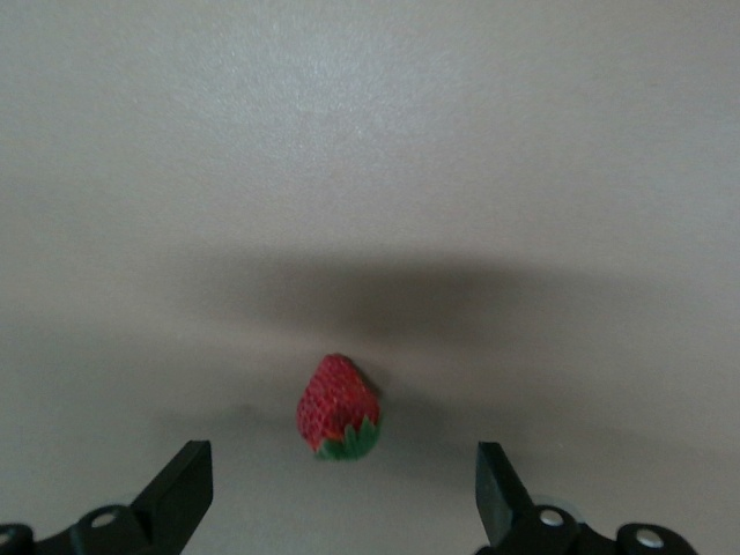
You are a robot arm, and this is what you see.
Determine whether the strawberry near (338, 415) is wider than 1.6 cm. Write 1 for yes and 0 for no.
1

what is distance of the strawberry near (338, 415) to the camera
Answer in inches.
Approximately 6.3 in.

